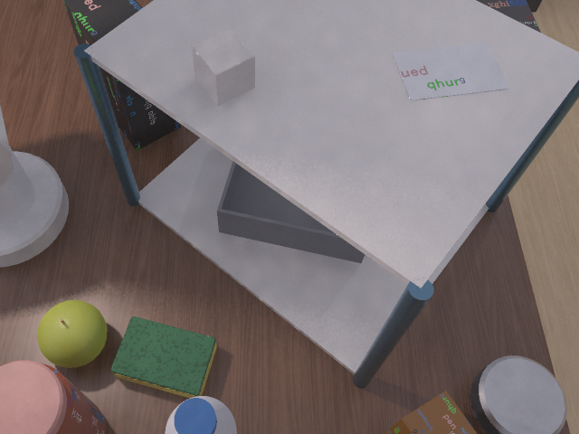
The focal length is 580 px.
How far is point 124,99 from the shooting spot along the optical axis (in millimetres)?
653

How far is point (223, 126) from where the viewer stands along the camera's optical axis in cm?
45.5

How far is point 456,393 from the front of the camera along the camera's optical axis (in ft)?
1.997

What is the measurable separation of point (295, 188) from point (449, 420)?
0.661 ft

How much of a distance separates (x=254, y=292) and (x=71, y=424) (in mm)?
246

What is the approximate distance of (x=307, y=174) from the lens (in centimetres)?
43.6

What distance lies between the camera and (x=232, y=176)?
2.174 ft

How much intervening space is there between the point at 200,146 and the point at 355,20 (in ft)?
0.953

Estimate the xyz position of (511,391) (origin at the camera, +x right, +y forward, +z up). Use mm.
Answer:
(217, 578, -171)

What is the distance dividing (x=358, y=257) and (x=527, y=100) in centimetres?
25.2

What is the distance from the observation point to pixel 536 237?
1.553 metres

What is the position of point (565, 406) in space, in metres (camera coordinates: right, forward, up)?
(0.268, 0.576, -0.184)

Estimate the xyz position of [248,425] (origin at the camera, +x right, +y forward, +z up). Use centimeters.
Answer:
(-4.2, 57.9, -21.0)

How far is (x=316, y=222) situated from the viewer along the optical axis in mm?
689

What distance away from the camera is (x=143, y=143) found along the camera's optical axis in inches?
28.90

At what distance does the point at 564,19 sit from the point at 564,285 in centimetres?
99.4

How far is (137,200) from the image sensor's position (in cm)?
69.1

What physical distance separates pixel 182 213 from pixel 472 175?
36.3 cm
